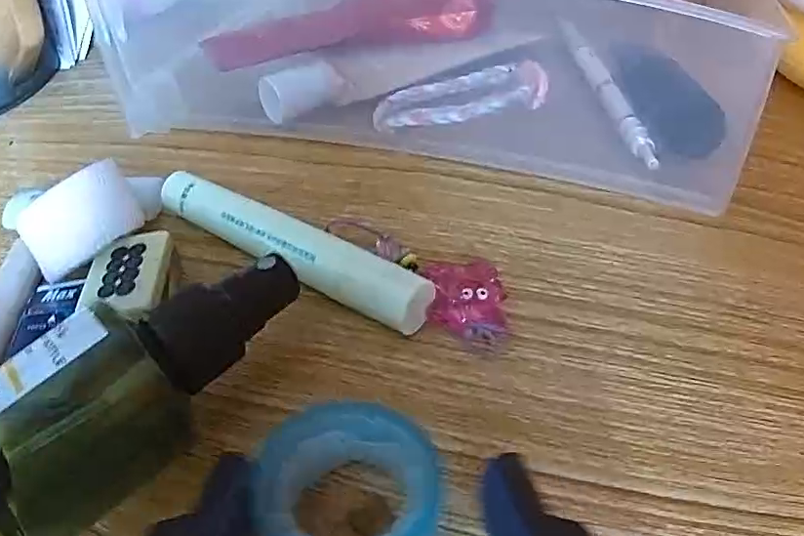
Vertical direction in the photo, the pink charm at (470, 297) to the blue tape roll at (335, 433): down.
Horizontal move in the image needed to bring the blue tape roll at (335, 433) to the pink charm at (470, 297): right.
The translation of the pink charm at (470, 297) that puts it where the pale green tube at (351, 275) is, in camera coordinates, is 0.032 meters to the left, 0.006 meters up and 0.003 meters forward.
